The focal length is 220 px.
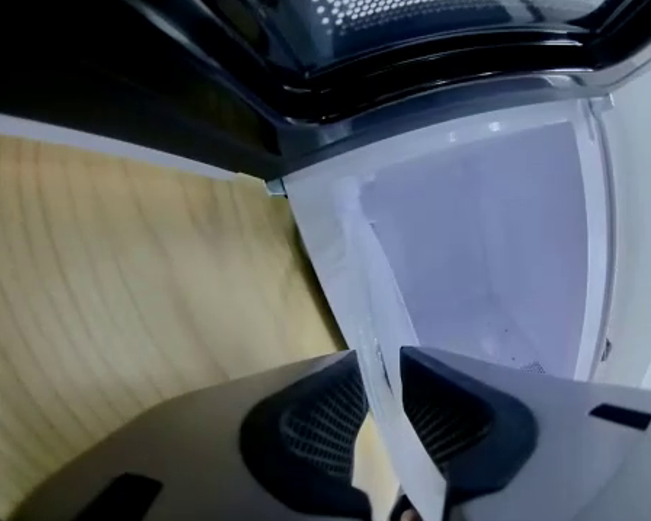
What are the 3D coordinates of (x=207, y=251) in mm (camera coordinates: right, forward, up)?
(-63, 116, 4)

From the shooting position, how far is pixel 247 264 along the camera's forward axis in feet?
0.46

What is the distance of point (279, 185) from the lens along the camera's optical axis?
146 millimetres

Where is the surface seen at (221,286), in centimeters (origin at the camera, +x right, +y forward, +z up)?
(-5.7, 12.1, -1.4)

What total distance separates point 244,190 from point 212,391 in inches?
4.56

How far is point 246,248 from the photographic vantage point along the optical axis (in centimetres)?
14.0

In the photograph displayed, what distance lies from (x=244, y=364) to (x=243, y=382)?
47mm

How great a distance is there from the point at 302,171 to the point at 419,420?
14.9 cm

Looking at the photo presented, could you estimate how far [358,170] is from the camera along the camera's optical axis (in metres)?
0.13

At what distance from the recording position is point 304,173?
0.438ft

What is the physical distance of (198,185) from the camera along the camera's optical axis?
113mm

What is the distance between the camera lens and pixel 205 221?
11.6cm

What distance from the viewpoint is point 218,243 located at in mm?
122

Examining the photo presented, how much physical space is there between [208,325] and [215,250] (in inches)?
1.56

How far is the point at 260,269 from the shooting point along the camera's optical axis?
148 mm

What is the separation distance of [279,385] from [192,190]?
102 millimetres

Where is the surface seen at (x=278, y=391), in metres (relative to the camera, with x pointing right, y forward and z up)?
(-0.018, 0.071, -0.044)
